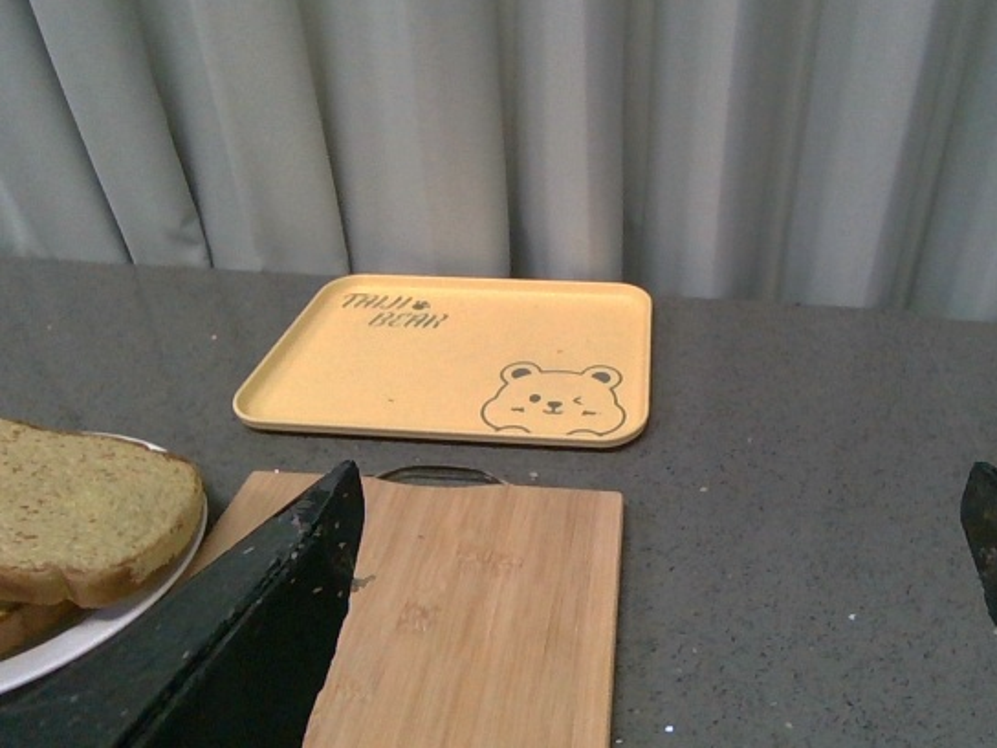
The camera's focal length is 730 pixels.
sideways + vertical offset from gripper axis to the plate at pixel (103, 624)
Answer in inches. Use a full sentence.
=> It's 10.1 inches to the left and 9.9 inches down in the gripper's frame.
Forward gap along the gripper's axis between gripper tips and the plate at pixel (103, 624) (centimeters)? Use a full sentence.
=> Only counting the approach direction, the plate at pixel (103, 624) is forward of the fingertip plane by 16.5 centimeters.
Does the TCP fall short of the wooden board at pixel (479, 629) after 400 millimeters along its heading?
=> No
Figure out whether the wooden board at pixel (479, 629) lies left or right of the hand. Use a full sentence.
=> The wooden board at pixel (479, 629) lies to the gripper's left.
